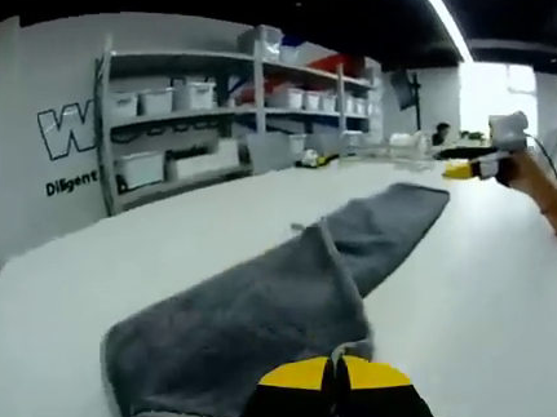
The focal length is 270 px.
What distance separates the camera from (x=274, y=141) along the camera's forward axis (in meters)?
2.59

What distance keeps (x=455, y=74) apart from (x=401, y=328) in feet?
21.22

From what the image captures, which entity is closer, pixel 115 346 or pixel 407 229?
pixel 115 346

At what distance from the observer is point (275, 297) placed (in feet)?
0.84

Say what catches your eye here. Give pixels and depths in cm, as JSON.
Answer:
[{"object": "grey towel", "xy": [287, 291], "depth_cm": 26.7}, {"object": "white desk", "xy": [496, 316], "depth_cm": 17.0}]

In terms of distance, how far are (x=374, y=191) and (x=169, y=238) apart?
1.718 feet

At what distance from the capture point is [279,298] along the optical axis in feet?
0.83

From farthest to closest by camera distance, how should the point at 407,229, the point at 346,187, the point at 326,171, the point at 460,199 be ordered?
1. the point at 326,171
2. the point at 346,187
3. the point at 460,199
4. the point at 407,229

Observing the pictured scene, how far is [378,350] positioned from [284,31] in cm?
443.0

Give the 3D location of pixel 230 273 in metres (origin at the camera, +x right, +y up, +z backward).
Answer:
(-0.061, -0.078, -0.331)

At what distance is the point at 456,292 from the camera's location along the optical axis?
8.71 inches

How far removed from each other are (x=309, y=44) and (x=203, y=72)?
216.1cm

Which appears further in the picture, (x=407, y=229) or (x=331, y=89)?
(x=331, y=89)

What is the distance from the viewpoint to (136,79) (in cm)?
225.9

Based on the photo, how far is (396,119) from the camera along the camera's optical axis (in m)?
5.35

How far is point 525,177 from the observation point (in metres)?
0.33

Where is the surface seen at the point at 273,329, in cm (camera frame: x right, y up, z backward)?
(-0.7, -9.8, -20.8)

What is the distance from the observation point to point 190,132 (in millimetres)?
2818
